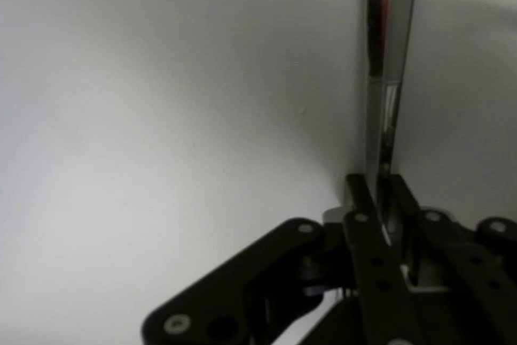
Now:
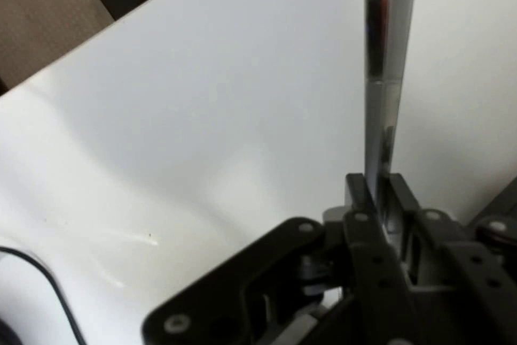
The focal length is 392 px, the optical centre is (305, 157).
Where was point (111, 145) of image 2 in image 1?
out of view
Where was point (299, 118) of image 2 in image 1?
[150, 81]
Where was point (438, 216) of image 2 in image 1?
on the gripper
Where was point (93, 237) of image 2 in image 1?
out of view
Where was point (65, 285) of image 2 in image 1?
out of view
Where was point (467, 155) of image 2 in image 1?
out of view
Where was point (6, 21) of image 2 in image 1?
out of view
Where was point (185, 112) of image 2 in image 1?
out of view
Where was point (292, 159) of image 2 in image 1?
[166, 181]
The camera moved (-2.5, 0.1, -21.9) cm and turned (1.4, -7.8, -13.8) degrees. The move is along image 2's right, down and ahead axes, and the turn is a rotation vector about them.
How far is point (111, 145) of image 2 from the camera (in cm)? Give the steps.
In image 1: out of view, so can't triangulate
Depth by eye ≈ 41.8 cm
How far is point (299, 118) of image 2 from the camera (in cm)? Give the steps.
In image 1: (150, 81)
Lens distortion: small
Corrected for the turn = (150, 81) rotated by (-1.4, 7.8, 13.8) degrees = (229, 67)
Shift in x = 229 - 299 = -70 px
Pixels from centre = 229 - 305 = -76 px
Depth = (focal length * move right - pixels from centre * move ahead) / shift = (392 * (-2.5) - (-76) * (-21.9)) / (-70) = (-980 - 1664.4) / (-70) = -2644.4 / (-70) = 37.8 cm
